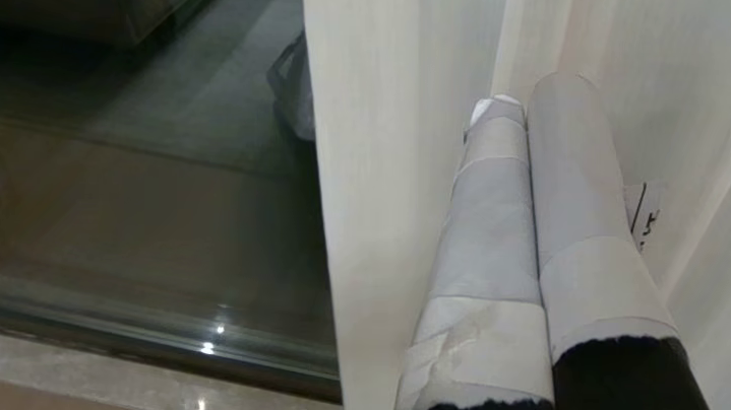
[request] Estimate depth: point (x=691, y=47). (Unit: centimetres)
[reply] 39.4 cm
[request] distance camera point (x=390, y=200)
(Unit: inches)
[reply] 23.2 in
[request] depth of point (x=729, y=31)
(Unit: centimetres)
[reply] 37.7 cm
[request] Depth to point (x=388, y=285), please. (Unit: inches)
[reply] 27.2 in
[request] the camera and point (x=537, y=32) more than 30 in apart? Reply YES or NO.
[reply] NO
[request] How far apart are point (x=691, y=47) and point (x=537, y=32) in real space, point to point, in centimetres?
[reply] 10.2 cm
